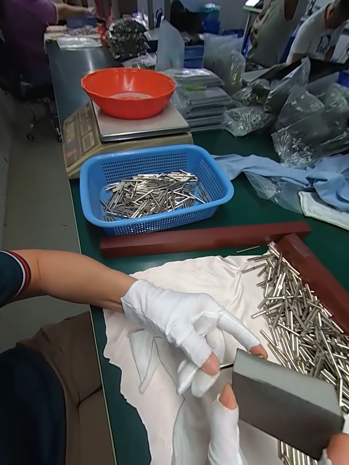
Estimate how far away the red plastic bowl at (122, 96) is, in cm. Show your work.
Edges: (81, 85), (175, 85)
Real size: about 23.5 cm
Size in pixels = 175 - 81 = 94 px
Focal length: about 170 px
Distance = focal length * real size / size in pixels = 170 * 23.5 / 94 = 42.5 cm
